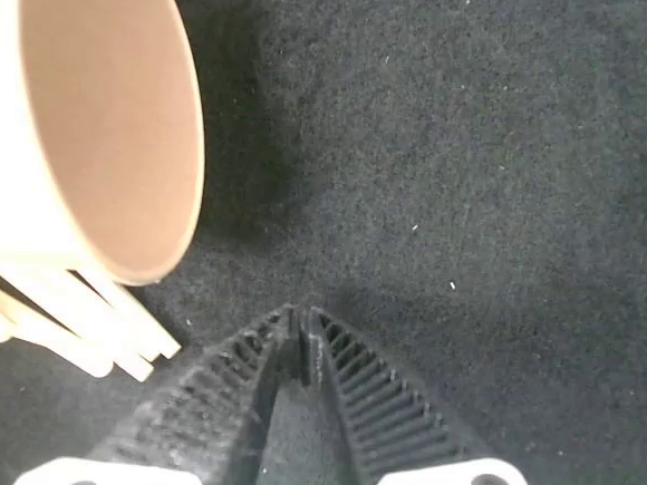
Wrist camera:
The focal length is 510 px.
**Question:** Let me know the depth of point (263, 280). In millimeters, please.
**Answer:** I'd say 154 mm.

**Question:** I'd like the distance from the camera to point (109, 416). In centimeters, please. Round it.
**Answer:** Estimated at 15 cm.

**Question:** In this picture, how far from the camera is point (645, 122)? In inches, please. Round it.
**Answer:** It's 6 in away.

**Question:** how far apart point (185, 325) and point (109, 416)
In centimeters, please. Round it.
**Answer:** Somewhere around 3 cm.

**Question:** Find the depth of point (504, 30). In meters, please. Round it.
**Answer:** It's about 0.15 m away.

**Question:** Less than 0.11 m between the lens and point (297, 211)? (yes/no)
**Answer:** No.

